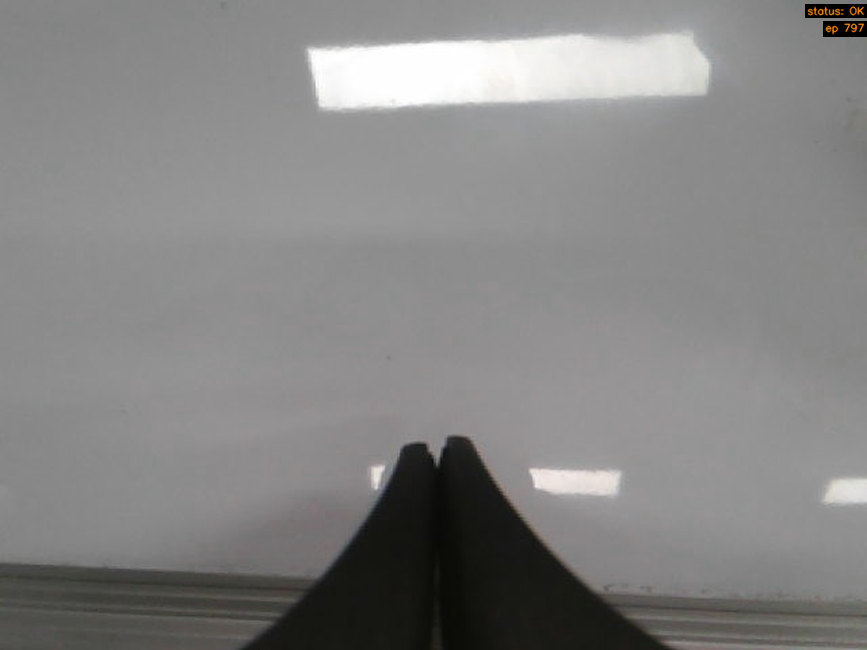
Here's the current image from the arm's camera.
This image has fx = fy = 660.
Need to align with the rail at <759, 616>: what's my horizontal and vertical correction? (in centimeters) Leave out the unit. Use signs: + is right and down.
(6.8, 4.1)
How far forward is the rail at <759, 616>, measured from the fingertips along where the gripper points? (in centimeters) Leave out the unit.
1.2
